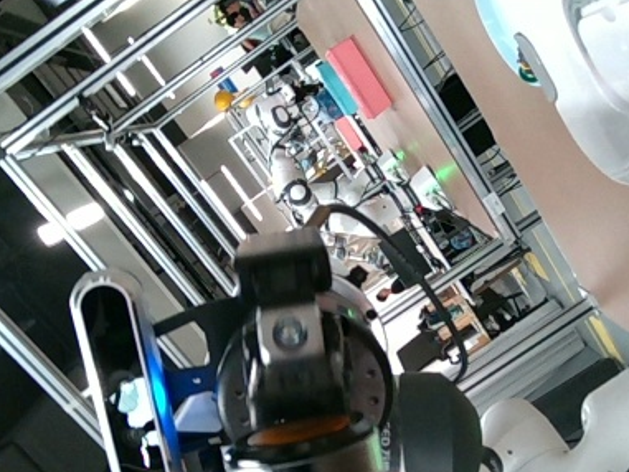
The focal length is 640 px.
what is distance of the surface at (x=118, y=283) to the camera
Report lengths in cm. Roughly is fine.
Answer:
Roughly 22 centimeters from the viewpoint.
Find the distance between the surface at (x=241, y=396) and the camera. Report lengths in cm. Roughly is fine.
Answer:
Around 19 centimeters.
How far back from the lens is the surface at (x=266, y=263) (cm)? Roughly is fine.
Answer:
Estimated at 17 centimeters.
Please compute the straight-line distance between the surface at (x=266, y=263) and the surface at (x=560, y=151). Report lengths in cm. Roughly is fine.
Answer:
The distance is about 105 centimeters.
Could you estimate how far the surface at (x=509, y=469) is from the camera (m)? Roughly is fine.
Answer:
0.86 meters, roughly.
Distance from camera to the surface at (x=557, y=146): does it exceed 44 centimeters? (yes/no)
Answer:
Yes
